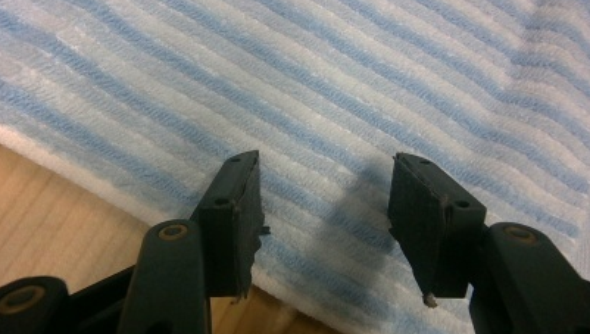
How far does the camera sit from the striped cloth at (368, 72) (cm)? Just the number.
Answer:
14.2
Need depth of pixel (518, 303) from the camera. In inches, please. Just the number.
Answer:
2.1
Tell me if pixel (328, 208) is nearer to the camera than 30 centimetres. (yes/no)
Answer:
yes
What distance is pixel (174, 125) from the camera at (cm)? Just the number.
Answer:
12.5
